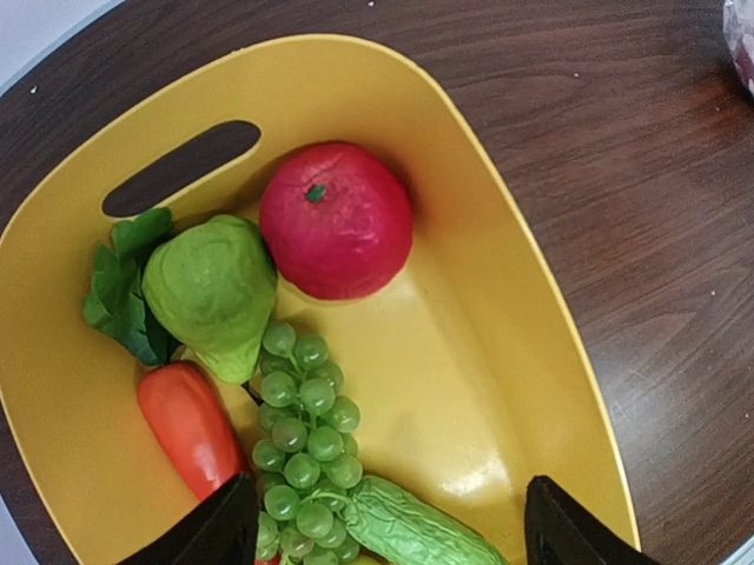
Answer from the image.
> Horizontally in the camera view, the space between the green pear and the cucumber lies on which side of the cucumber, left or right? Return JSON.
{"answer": "left"}
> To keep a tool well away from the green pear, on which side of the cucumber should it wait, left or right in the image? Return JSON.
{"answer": "right"}
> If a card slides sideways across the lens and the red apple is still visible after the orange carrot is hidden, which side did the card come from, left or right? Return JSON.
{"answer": "left"}
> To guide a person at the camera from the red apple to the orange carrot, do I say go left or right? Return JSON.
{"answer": "left"}
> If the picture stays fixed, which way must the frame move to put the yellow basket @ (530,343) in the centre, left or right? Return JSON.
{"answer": "right"}
